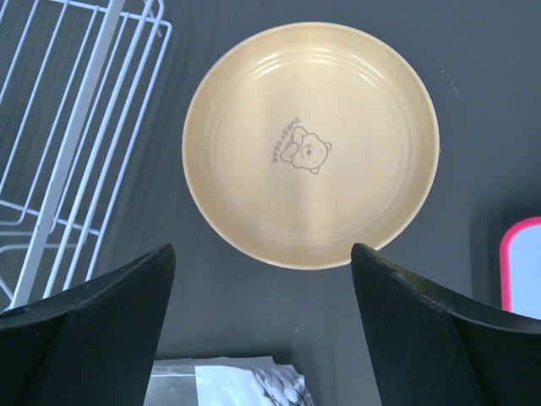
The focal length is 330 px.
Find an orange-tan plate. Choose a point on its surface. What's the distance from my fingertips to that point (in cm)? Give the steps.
Where the fingertips would meet: pixel (262, 250), depth ≈ 14.9 cm
Orange-tan plate: pixel (310, 101), depth ≈ 28.5 cm
Forward = object depth - fingertip depth = 28.5 - 14.9 = 13.6 cm
Right of the fingertips ≈ 3.8 cm
Down from the fingertips ≈ -11.0 cm
Straight-line distance = sqrt(forward^2 + right^2 + down^2) = sqrt(13.6^2 + 3.8^2 + (-11.0)^2) = 17.9 cm
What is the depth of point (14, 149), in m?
0.311
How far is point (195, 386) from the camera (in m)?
0.273
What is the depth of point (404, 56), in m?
0.289
